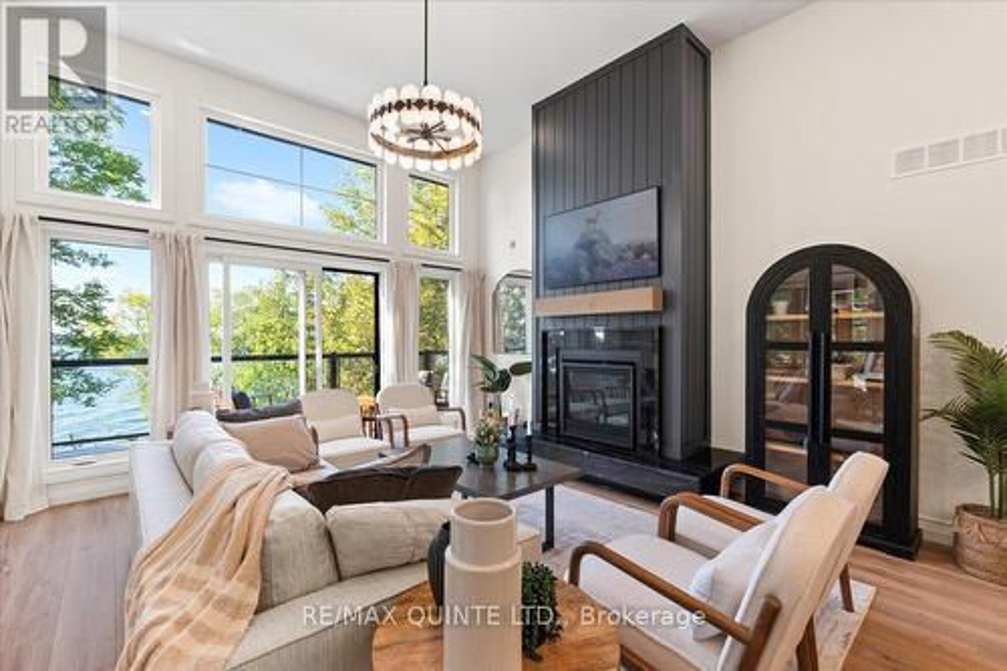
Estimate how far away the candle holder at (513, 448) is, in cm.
318.7
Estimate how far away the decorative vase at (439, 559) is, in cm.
126.9
